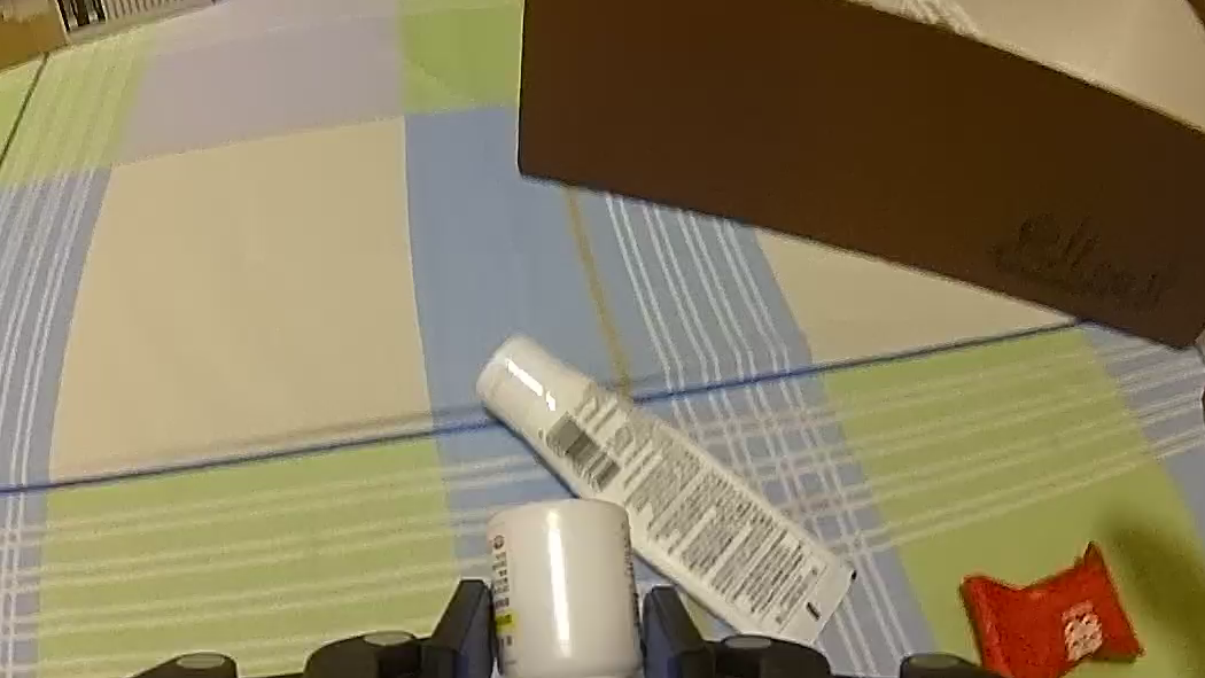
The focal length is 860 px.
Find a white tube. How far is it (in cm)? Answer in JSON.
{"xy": [665, 499], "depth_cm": 27.6}
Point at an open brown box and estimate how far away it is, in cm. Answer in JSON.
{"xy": [894, 149], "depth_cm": 30.8}
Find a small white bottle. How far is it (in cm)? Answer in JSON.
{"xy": [562, 608], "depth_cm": 14.3}
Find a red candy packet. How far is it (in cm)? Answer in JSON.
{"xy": [1049, 622], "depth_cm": 24.6}
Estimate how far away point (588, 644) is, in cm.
14.1
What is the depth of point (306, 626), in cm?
25.1
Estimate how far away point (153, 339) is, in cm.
30.6
